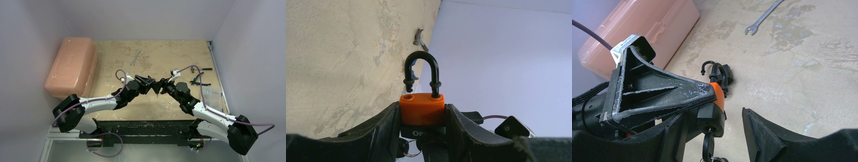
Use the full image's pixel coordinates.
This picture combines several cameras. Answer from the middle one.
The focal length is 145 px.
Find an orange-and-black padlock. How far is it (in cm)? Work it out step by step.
Pixel: (421, 113)
Edges: (404, 95), (442, 95)
Apparent size = 442 − 404 = 38 px
Actual size ≈ 3.6 cm
Depth = focal length × actual size / apparent size = 145 × 3.6 / 38 = 13.7 cm
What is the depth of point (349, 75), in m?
0.261
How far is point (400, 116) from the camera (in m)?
0.130
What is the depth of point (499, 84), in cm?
64.2
